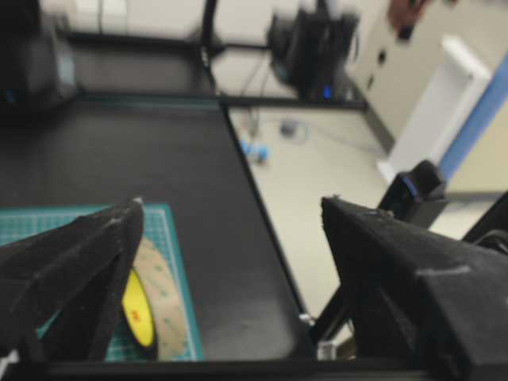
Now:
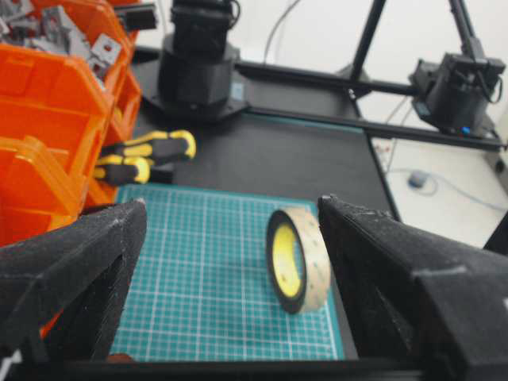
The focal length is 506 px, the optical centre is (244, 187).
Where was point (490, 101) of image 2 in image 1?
[347, 58]
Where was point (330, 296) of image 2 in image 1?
[194, 322]
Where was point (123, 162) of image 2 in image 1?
out of view
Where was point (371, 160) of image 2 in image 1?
[230, 141]
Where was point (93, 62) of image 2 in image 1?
out of view
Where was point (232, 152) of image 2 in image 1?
[65, 152]
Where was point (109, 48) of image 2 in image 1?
out of view
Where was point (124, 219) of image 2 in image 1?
on the gripper
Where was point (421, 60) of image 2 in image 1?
[275, 15]
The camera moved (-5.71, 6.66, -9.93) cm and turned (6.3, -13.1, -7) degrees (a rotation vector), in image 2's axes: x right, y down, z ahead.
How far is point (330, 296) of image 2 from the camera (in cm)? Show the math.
Match in image 1: (194, 322)
Lens distortion: small
Without the rotation = (194, 322) rotated by (-6.3, 13.1, 7) degrees = (290, 383)
Disparity in y = 383 - 296 = 87 px
Pixels from centre = 383 - 187 = 196 px
Depth = (focal length × move down - pixels from centre × move ahead) / disparity = (506 × 6.66 - 196 × (-9.93)) / 87 = (3369.96 - (-1946.28)) / 87 = 5316.24 / 87 = 61.1 cm
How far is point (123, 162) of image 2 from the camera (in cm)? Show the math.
Match in image 1: out of view, so can't triangulate
Depth by eye ≈ 46.1 cm
